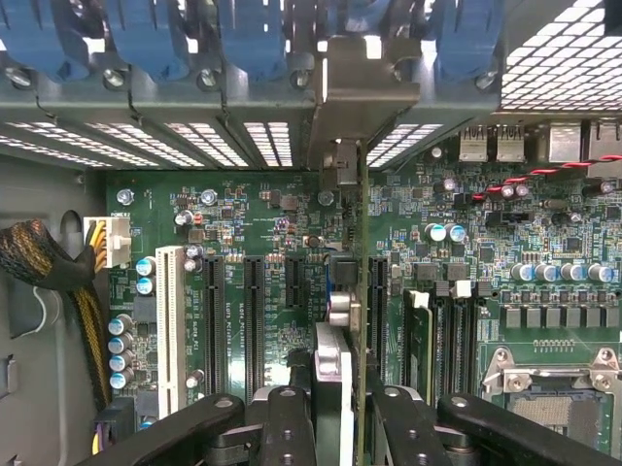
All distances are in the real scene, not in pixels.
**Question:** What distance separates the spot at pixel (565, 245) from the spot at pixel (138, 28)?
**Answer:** Approximately 210 mm.

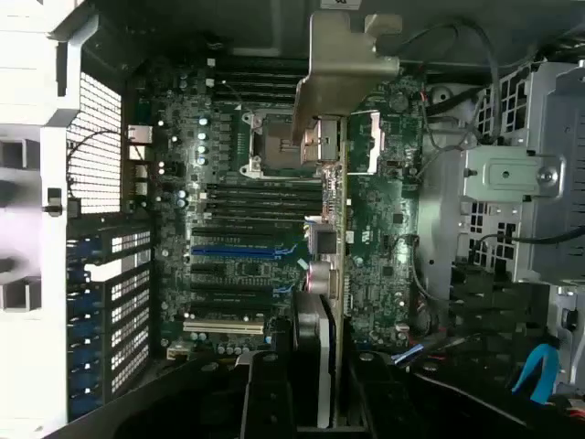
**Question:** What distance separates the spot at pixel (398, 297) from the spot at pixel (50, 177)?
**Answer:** Approximately 336 mm.

